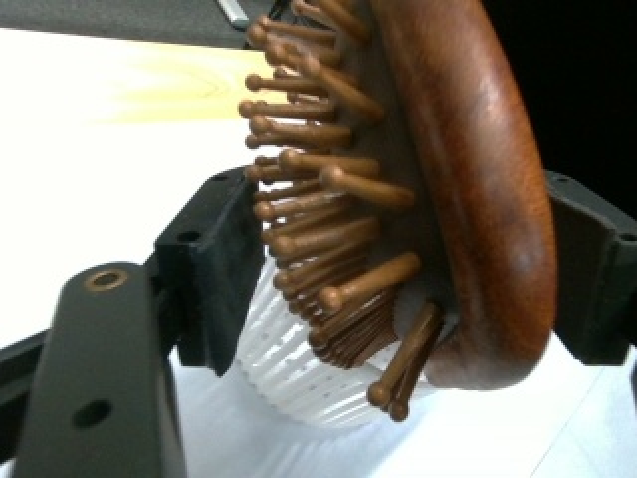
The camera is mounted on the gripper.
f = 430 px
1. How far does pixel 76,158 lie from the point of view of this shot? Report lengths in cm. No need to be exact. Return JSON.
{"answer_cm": 24}
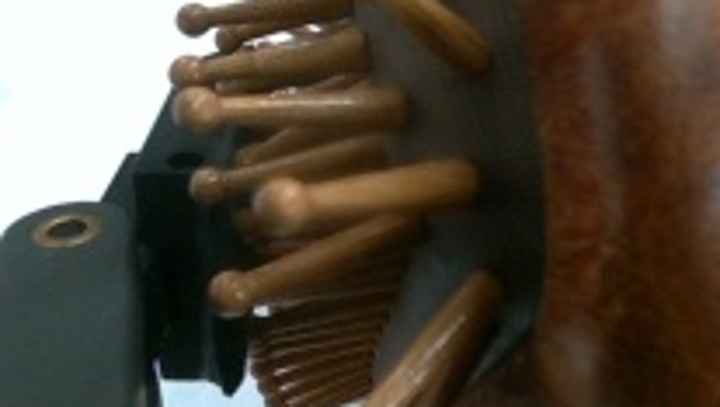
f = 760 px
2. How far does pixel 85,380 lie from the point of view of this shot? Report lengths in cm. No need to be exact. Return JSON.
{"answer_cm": 6}
